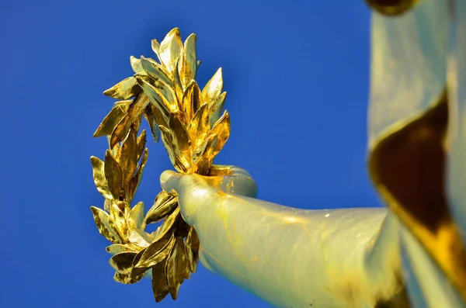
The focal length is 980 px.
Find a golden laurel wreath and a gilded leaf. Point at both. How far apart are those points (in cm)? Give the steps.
Golden laurel wreath: pixel (130, 154), depth: about 182.5 cm
Gilded leaf: pixel (176, 268), depth: about 164.0 cm
Difference across the image: about 21.3 cm
Depth difference = 182.5 - 164.0 = 18.5 cm
Total distance = sqrt(difference across the image^2 + depth difference^2) = sqrt(21.3^2 + 18.5^2) = 28.2 cm
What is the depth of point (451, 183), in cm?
88.8
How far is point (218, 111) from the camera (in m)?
1.70
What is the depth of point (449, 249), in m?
0.90
